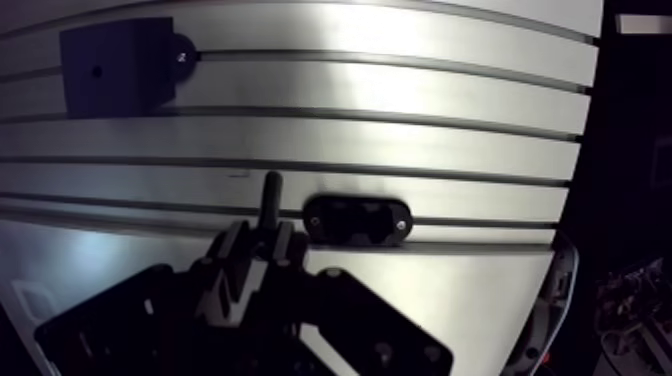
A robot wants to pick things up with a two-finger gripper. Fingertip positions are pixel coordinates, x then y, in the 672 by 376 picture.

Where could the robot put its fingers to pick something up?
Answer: [[346, 205], [362, 248]]

